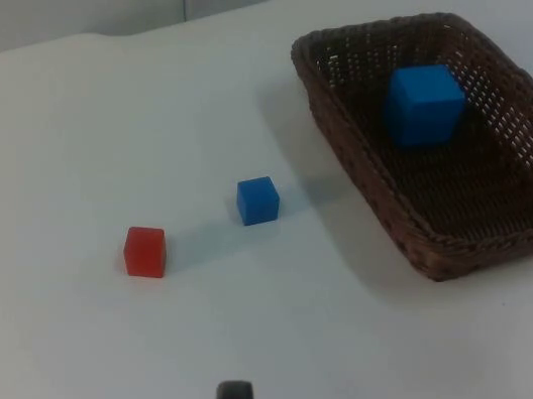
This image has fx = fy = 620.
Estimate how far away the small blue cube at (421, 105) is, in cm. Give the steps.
Actual span: about 7.0 cm
Edges: (385, 109), (464, 102)
Span in the image = sqrt((464 - 385)^2 + (109 - 102)^2) = 79 px
Distance = focal length * actual span / span in the image = 620 * 7.0 / 79 = 54.9 cm
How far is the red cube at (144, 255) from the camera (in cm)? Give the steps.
Actual span: about 3.9 cm
Edges: (143, 276), (146, 228)
Span in the image = sqrt((146 - 143)^2 + (276 - 228)^2) = 48 px
Distance = focal length * actual span / span in the image = 620 * 3.9 / 48 = 50.4 cm
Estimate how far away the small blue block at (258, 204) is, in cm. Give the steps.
Actual span: about 3.7 cm
Edges: (254, 180), (262, 222)
Span in the image = sqrt((262 - 254)^2 + (222 - 180)^2) = 43 px
Distance = focal length * actual span / span in the image = 620 * 3.7 / 43 = 53.3 cm
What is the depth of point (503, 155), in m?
0.570
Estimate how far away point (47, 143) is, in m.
0.606
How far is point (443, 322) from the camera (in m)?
0.469
